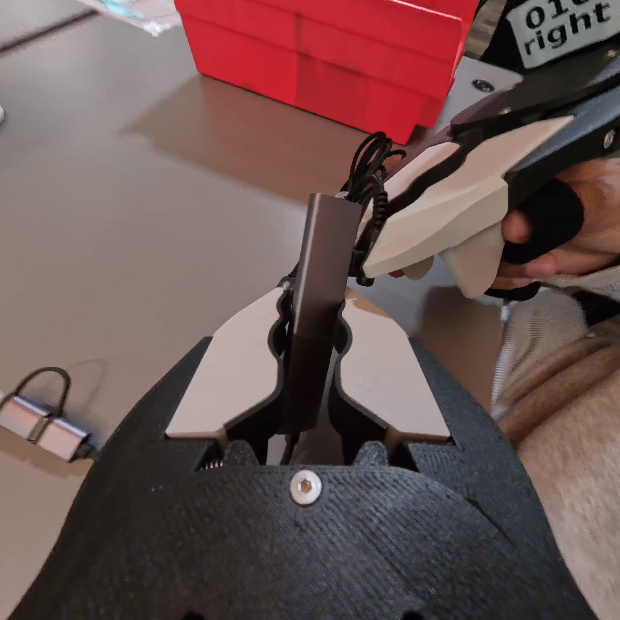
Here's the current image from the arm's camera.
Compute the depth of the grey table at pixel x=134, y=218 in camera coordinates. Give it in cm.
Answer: 21.4cm
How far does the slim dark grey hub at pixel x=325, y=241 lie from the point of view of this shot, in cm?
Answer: 10.5cm
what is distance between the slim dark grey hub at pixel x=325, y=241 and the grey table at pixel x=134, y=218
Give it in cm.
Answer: 19.3cm
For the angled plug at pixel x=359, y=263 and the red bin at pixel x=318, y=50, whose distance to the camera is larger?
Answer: the red bin
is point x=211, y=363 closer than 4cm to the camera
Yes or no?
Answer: no
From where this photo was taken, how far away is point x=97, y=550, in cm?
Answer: 4.5cm
